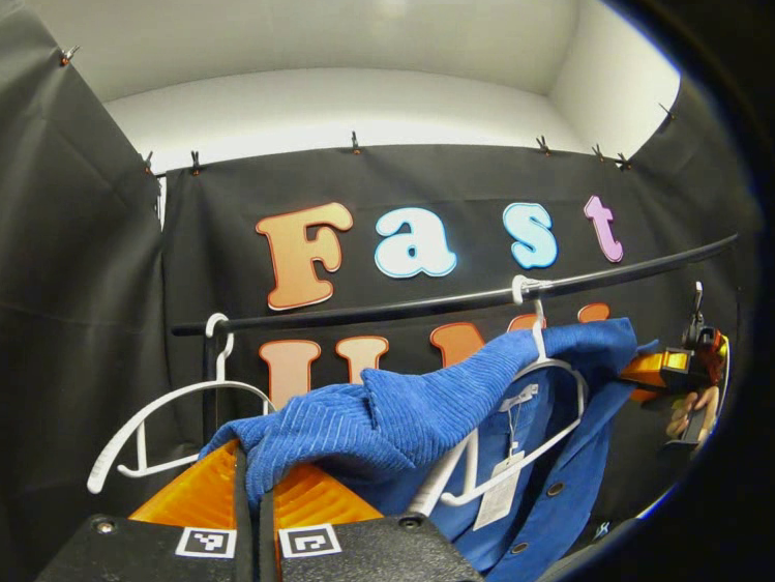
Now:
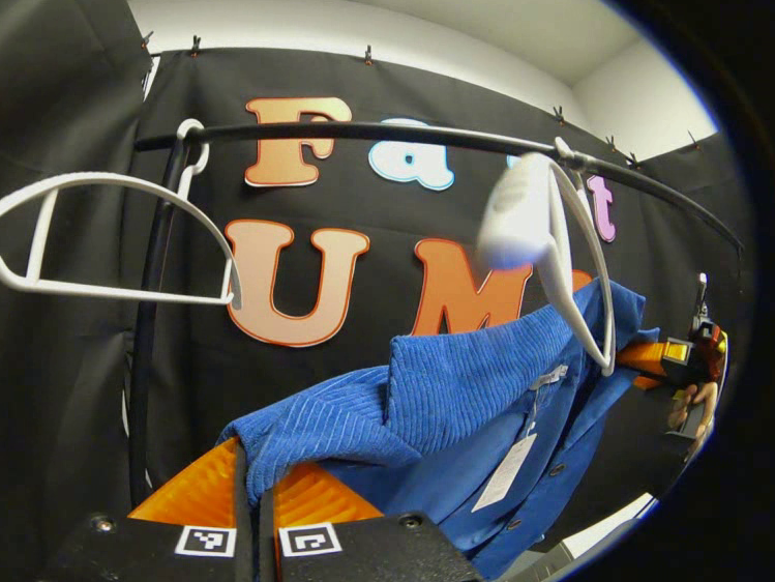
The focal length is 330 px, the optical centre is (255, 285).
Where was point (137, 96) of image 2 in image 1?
[155, 227]
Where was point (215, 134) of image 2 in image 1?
[237, 326]
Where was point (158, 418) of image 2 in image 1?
hidden
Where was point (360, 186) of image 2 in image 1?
[372, 290]
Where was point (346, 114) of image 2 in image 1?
[347, 219]
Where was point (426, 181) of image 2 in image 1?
[431, 270]
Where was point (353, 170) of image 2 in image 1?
[363, 276]
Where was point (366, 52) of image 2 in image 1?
[352, 139]
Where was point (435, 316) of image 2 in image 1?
hidden
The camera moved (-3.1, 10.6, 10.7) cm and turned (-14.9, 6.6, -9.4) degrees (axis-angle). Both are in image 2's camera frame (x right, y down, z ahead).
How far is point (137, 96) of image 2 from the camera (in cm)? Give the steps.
In image 1: (155, 227)
Lens distortion: too large to triangulate
Estimated depth ≈ 80.3 cm
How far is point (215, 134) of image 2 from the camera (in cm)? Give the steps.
In image 1: (237, 326)
Lens distortion: too large to triangulate
Estimated depth ≈ 28.4 cm
